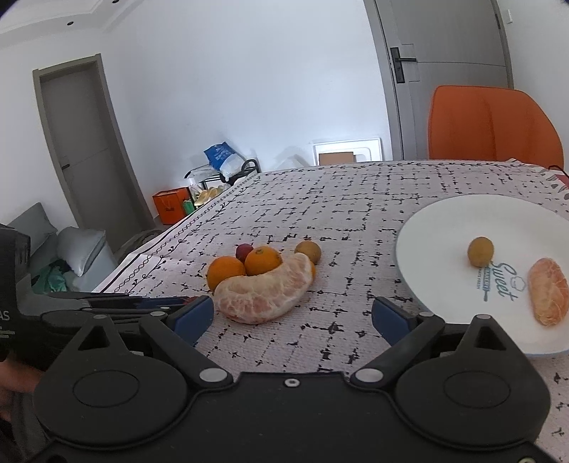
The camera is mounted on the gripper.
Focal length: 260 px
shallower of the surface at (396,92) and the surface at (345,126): The surface at (396,92).
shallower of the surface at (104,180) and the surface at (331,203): The surface at (331,203).
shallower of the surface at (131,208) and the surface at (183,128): The surface at (183,128).
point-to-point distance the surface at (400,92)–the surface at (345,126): 1.5 feet.
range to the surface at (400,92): 4.4 feet.
